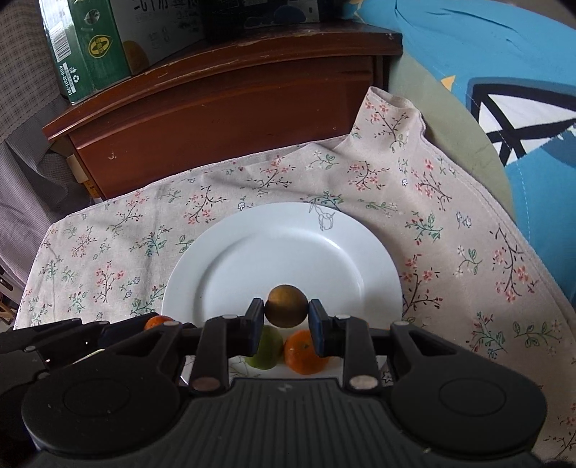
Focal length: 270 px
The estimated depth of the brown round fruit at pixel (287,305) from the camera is 13.6 cm.
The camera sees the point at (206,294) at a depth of 23.2 cm.
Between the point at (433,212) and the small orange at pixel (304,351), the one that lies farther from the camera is the point at (433,212).
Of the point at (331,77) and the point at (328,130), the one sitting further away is the point at (328,130).
